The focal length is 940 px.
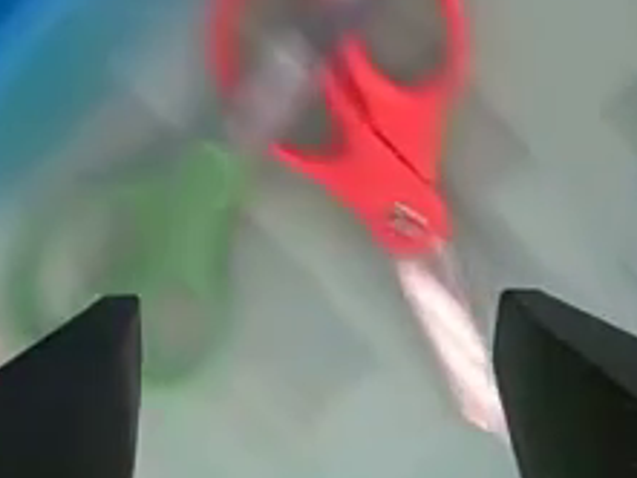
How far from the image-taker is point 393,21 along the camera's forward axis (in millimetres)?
210

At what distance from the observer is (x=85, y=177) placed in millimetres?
233

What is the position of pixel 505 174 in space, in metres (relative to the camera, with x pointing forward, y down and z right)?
(0.216, -0.015, 0.042)

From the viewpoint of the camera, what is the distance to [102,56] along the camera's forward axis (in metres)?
0.222

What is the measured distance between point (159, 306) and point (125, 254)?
0.016 meters

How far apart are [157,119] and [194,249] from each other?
3.3 centimetres

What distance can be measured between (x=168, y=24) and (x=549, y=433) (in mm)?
148

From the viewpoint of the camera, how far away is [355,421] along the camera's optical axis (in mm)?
237

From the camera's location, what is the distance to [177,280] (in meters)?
0.236

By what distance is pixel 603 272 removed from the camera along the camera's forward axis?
0.218 m

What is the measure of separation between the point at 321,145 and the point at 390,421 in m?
0.071

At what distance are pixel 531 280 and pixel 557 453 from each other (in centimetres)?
12.2

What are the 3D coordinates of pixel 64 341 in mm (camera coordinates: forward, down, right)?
(91, 10, -25)

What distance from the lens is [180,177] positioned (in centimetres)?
22.9

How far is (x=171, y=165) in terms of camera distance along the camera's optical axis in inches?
8.98

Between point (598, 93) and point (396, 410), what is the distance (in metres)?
0.089

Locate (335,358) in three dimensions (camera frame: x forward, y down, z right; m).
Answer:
(0.233, 0.029, 0.004)

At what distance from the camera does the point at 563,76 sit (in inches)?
8.19
